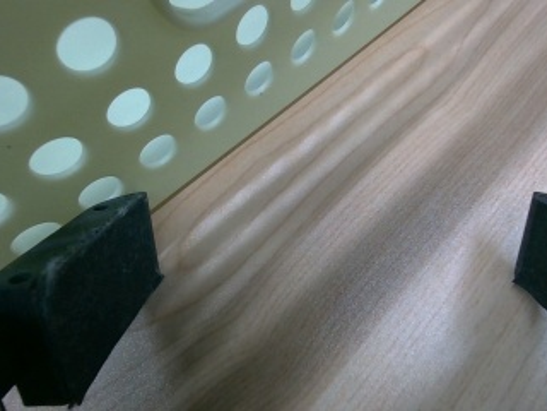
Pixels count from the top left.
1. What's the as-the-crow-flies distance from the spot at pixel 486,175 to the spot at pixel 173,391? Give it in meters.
0.106
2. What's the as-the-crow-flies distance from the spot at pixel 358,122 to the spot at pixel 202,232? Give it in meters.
0.060
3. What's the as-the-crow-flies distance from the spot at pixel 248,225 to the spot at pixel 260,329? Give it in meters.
0.030
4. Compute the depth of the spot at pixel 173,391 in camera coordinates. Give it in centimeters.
9.5
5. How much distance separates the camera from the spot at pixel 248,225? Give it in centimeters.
11.1
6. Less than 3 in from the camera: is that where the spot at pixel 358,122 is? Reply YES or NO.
NO.
